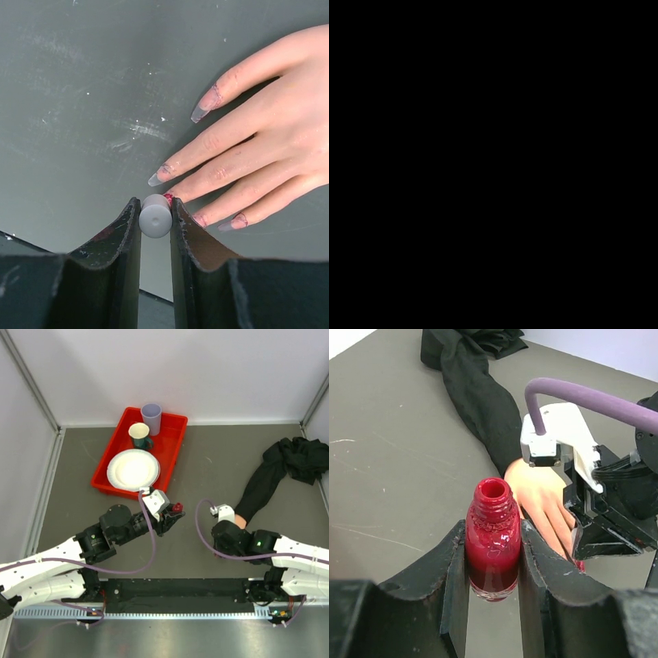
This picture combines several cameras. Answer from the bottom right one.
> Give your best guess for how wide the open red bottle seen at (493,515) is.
Roughly 0.019 m
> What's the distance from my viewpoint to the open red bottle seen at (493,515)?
Roughly 0.097 m
